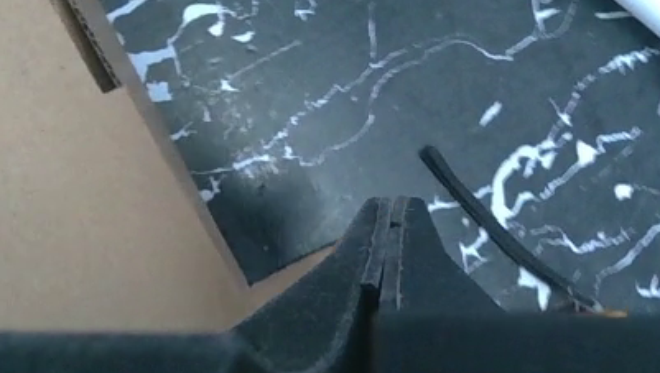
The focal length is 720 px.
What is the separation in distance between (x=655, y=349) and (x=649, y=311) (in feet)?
0.817

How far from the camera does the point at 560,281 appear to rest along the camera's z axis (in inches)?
9.71

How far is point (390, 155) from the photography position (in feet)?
0.770

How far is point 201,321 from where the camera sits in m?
0.227

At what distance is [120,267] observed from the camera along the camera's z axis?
22.4cm

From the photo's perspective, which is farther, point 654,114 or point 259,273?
point 654,114

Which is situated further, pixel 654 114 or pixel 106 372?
pixel 654 114

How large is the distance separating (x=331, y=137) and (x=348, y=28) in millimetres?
36

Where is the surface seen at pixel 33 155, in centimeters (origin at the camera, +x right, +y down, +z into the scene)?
(-8.4, -1.0, 21.9)

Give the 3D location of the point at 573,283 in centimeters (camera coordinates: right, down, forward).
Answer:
(8.7, 3.5, 24.9)

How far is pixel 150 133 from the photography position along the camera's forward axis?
0.732 feet

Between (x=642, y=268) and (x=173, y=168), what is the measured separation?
0.552ft

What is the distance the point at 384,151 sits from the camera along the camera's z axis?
23.5 centimetres

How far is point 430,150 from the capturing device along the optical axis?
0.236m

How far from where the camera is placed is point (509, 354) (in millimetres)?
33

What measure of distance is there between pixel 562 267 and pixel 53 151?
0.169 metres

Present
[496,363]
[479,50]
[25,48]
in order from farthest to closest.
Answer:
[479,50] → [25,48] → [496,363]

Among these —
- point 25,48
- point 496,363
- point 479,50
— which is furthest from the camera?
point 479,50

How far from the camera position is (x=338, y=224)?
0.764 feet

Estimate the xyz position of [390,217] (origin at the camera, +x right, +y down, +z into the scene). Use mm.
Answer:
(11, 5, 128)

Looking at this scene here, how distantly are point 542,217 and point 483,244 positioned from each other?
0.024 metres

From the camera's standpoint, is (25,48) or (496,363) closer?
(496,363)

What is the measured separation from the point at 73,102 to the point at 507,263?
5.81 inches
